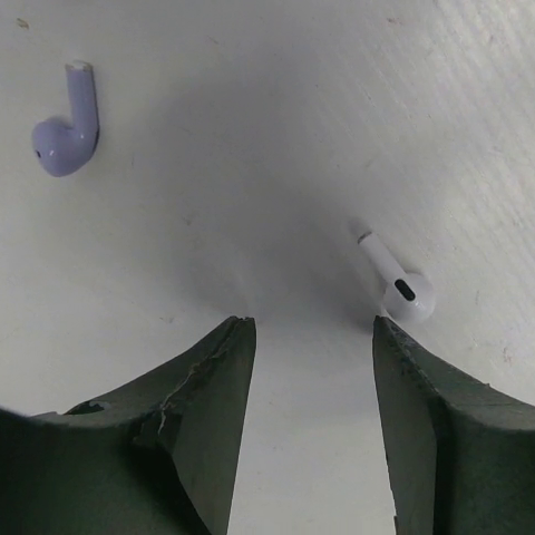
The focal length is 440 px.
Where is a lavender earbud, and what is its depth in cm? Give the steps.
Position in the image: (62, 147)
Endpoints: (48, 171), (94, 81)
Apparent span = sqrt((94 - 48)^2 + (171 - 81)^2) = 101 px
Physical span: about 2.9 cm
Depth = focal length * physical span / apparent span = 440 * 2.9 / 101 = 12.6 cm
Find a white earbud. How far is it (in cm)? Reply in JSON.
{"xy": [410, 295], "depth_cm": 14.1}
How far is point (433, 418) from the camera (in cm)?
7.0
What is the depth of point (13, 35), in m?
0.118
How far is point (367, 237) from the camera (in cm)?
13.5
